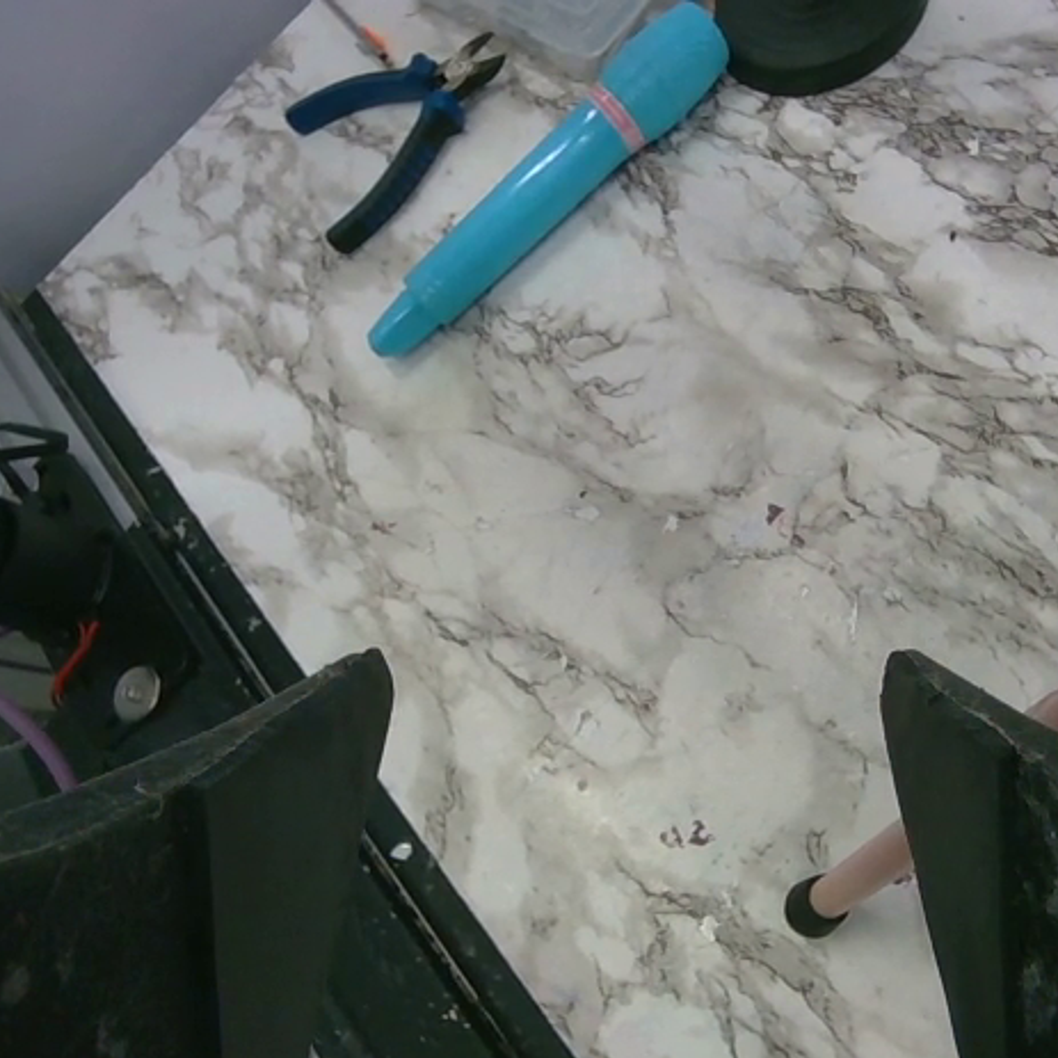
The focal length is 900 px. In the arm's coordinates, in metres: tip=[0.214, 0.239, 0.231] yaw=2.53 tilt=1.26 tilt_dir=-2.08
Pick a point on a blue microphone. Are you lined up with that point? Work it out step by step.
Blue microphone: pixel (666, 69)
Where the gripper would land if lowered vertically: (828, 802)
Error right in the image ≈ -0.045 m
Error up in the image ≈ 0.346 m
Image right, in the arm's axes = (cos(yaw), sin(yaw)) = (cos(2.53), sin(2.53)) = (-0.819, 0.574)
Image up, in the arm's axes = (-sin(yaw), cos(yaw)) = (-0.574, -0.819)
Move = error right × image right + error up × image up = -0.045 × (-0.819, 0.574) + 0.346 × (-0.574, -0.819) = (-0.162, -0.309) m
Target = tip + move = (0.214, 0.239) + (-0.162, -0.309) = (0.052, -0.070) m
Length of the move = √((-0.162)² + (-0.309)²) = 0.349 m
Lined up (within 0.02 m)? 0.349 ≥ 0.02, so no
